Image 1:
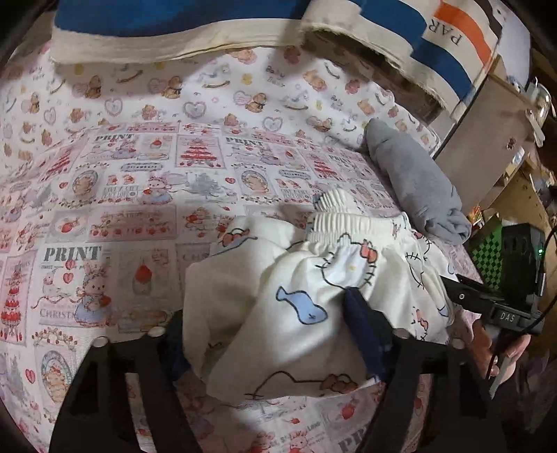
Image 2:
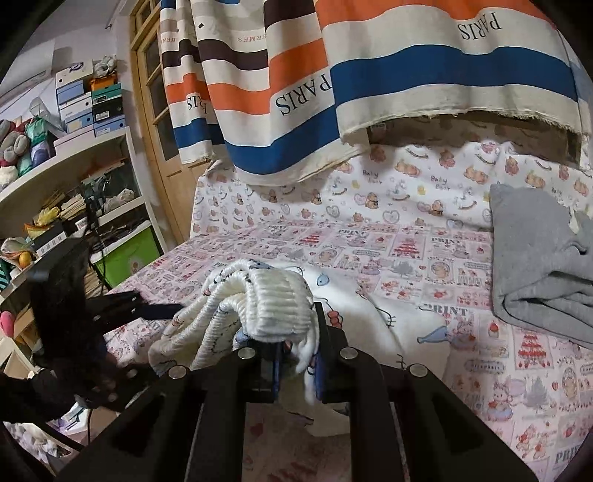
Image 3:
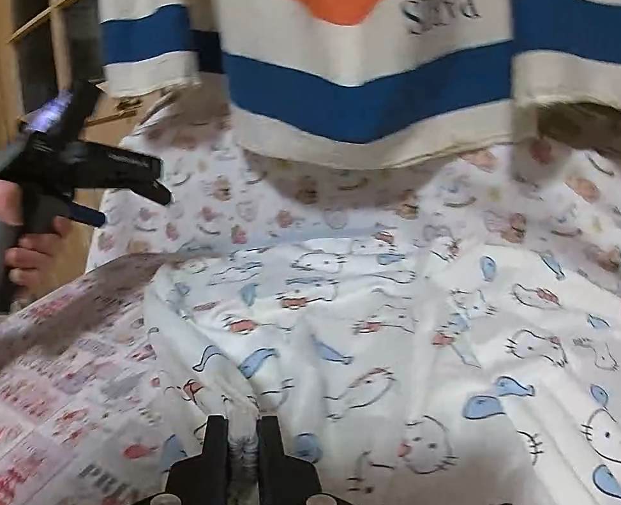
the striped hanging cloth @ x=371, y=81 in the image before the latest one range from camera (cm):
25.9
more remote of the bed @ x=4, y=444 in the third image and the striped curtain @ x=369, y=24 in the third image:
striped curtain
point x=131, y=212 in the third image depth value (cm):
60.4
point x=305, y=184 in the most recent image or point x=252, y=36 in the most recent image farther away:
point x=305, y=184 in the most recent image
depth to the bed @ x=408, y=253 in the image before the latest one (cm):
31.5
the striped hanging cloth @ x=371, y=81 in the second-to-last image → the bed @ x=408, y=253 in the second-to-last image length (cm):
26.9
